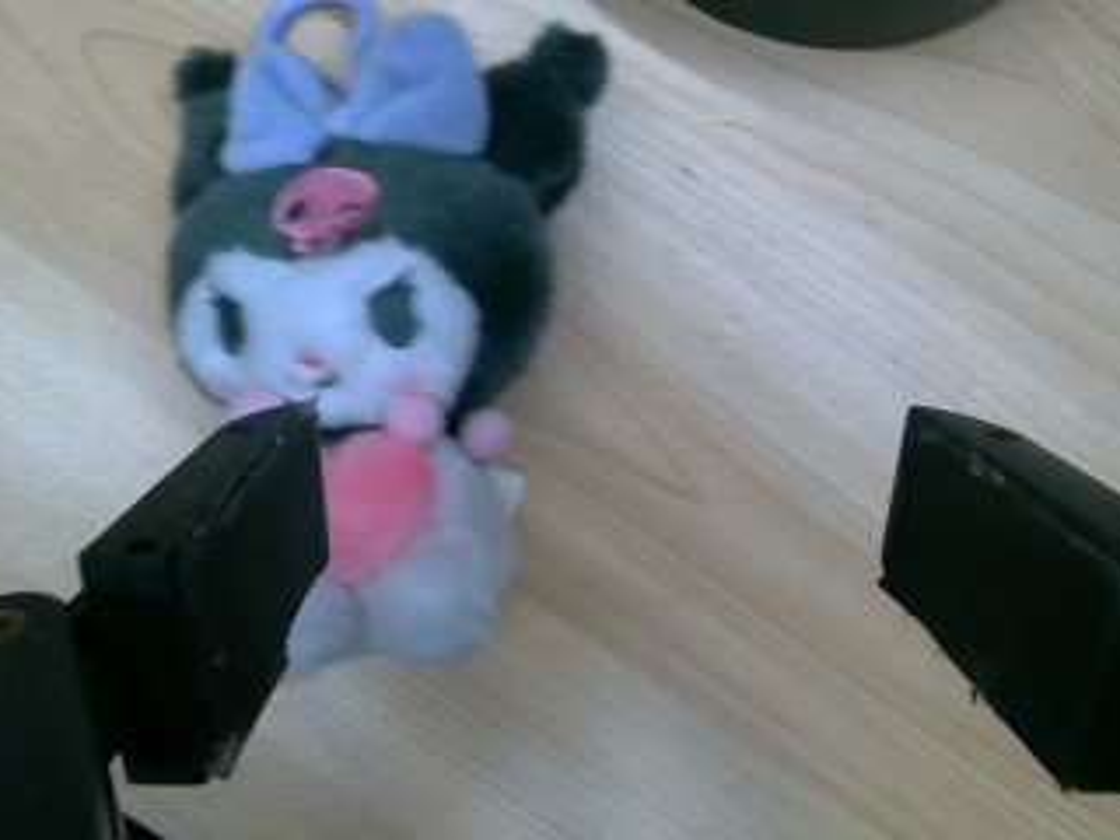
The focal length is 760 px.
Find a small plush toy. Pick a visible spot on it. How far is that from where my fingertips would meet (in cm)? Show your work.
Where the fingertips would meet: pixel (601, 464), depth ~ 11.2 cm
Small plush toy: pixel (369, 187), depth ~ 13.0 cm
Forward = object depth - fingertip depth = 13.0 - 11.2 = 1.8 cm
Right of the fingertips ~ -3.8 cm
Down from the fingertips ~ -4.6 cm
Straight-line distance = sqrt(forward**2 + right**2 + down**2) = sqrt(1.8**2 + (-3.8)**2 + (-4.6)**2) = 6.2 cm
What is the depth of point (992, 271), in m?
0.188
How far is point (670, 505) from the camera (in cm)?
18.1
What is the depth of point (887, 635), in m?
0.185
